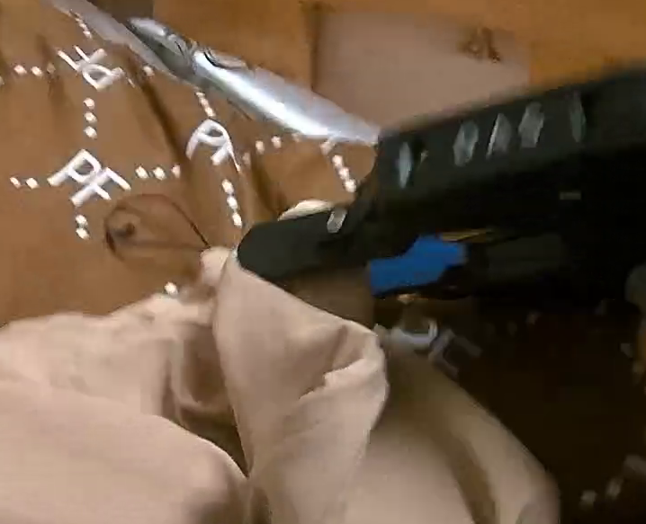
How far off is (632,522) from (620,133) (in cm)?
12.3

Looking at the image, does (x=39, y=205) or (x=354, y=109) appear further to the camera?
(x=354, y=109)

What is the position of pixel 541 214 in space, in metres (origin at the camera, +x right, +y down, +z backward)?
(0.051, -0.012, -0.152)

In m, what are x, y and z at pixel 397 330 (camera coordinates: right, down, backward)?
(0.027, 0.025, -0.243)

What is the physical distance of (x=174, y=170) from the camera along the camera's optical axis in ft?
1.077

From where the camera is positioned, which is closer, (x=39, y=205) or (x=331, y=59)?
(x=39, y=205)

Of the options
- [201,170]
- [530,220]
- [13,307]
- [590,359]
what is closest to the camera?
[530,220]

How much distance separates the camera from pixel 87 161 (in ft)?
1.053

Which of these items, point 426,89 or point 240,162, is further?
point 426,89

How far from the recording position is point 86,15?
0.426 metres

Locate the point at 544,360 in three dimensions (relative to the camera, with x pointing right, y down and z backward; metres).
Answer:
(0.078, 0.033, -0.224)

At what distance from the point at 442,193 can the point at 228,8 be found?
32.9cm

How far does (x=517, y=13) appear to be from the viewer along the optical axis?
13.83 inches

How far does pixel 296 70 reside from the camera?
43.2 centimetres

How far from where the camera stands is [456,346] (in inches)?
9.32

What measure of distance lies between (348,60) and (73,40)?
6.90 inches

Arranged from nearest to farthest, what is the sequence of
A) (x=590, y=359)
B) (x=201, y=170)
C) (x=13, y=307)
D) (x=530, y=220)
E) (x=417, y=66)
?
(x=530, y=220)
(x=590, y=359)
(x=13, y=307)
(x=201, y=170)
(x=417, y=66)

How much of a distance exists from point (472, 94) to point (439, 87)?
22mm

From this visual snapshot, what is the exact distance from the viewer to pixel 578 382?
21.5cm

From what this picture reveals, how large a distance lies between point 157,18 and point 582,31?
285mm

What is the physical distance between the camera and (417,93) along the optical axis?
0.419m

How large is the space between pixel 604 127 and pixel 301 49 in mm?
321

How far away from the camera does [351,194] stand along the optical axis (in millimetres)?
313
